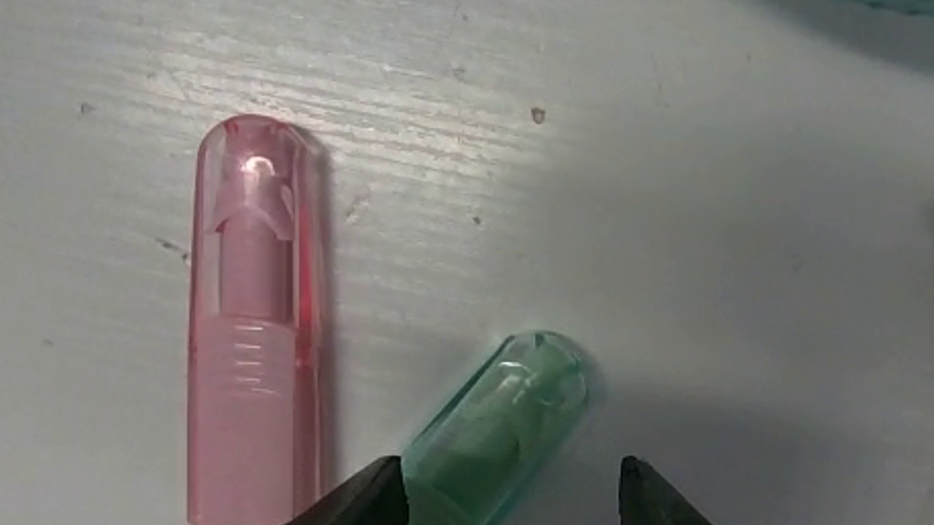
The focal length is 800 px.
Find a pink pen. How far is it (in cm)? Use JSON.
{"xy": [253, 312], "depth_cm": 14.9}
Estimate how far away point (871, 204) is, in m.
0.151
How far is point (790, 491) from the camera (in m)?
0.164
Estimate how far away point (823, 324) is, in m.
0.156
